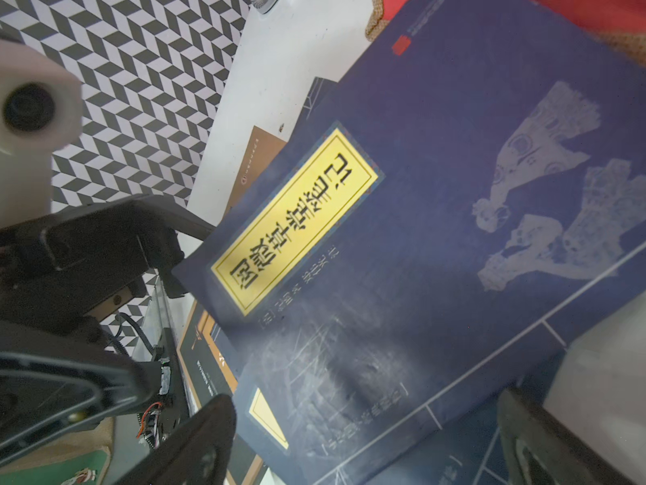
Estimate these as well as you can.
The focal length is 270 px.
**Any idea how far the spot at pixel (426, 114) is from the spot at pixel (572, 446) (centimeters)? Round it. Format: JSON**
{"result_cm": 10}

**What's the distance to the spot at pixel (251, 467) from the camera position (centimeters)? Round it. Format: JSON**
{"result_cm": 17}

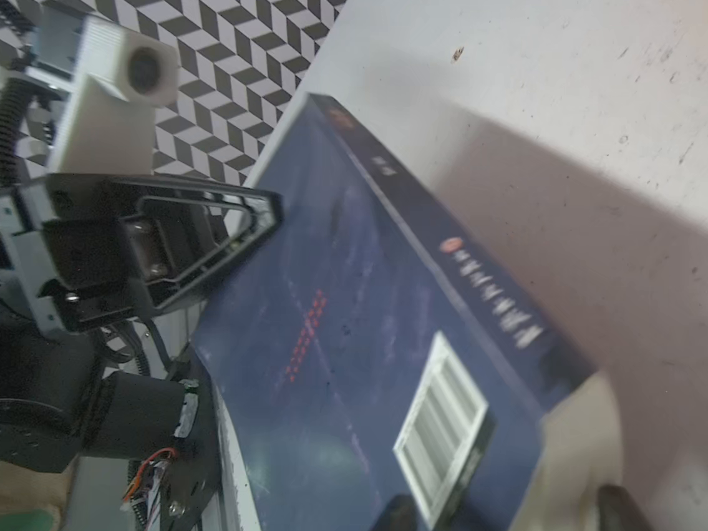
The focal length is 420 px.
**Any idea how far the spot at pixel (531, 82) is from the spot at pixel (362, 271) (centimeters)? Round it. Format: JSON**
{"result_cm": 14}

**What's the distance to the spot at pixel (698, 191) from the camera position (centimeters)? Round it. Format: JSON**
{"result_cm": 12}

